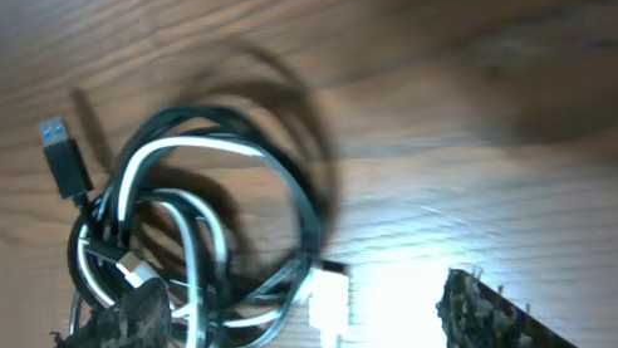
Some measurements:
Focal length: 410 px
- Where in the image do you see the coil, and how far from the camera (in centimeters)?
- column 200, row 222, 18.8 centimetres
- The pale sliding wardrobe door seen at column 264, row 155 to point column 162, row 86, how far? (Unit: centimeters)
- Not in view.
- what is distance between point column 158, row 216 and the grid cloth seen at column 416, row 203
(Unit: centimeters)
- Can't see any grid cloth.
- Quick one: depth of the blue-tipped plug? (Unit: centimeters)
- Around 19.2 centimetres.
